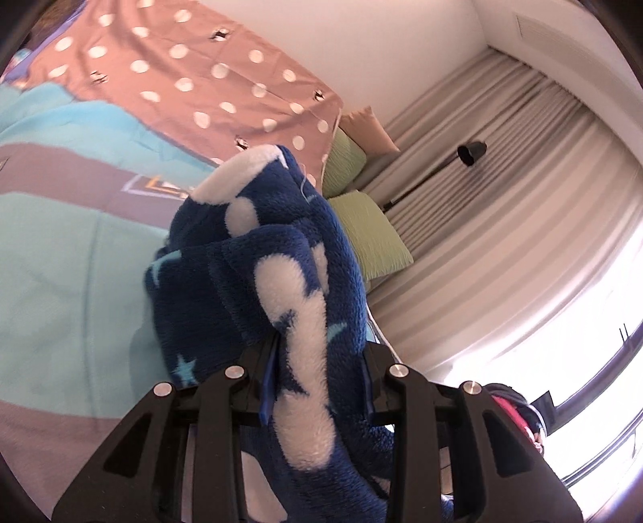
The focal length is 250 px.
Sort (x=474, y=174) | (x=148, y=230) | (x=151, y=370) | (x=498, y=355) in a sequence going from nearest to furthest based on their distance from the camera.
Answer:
(x=151, y=370)
(x=148, y=230)
(x=498, y=355)
(x=474, y=174)

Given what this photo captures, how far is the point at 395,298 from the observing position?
4.443 feet

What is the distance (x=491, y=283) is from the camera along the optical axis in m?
1.035

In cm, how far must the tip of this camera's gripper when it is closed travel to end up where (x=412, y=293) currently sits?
128.6

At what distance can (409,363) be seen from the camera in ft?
4.136

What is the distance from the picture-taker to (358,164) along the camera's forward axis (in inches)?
55.77

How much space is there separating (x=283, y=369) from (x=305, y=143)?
1.152 m

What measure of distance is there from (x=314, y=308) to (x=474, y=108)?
1710 mm

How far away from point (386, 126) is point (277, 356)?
179.2 cm

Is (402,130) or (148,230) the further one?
(402,130)

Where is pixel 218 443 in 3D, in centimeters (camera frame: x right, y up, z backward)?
(-2.4, -4.3, -4.4)

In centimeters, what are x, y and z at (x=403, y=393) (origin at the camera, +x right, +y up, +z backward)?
(2.6, -4.1, -6.6)

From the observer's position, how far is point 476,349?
101.4cm

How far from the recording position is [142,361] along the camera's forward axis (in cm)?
16.5

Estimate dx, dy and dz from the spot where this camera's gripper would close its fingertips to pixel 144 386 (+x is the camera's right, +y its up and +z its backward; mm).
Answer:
(-148, -71, -21)

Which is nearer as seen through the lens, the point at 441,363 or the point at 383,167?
the point at 441,363

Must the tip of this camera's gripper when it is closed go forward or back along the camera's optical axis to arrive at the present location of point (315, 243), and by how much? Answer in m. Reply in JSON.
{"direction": "back", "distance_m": 0.027}

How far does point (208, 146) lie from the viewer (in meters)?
0.644

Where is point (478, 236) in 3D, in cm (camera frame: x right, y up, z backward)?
(83.1, 13.5, -109.5)

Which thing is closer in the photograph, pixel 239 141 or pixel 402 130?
pixel 239 141

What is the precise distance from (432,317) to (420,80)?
1527mm

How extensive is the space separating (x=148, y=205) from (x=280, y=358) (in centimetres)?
33.4

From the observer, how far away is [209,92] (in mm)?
682

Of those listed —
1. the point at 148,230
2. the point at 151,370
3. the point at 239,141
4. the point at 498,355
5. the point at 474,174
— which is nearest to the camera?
the point at 151,370

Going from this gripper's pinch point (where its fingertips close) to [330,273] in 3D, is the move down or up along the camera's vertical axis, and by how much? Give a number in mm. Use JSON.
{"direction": "up", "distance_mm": 30}

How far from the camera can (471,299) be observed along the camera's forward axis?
3.602ft

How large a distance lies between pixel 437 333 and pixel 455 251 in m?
0.450
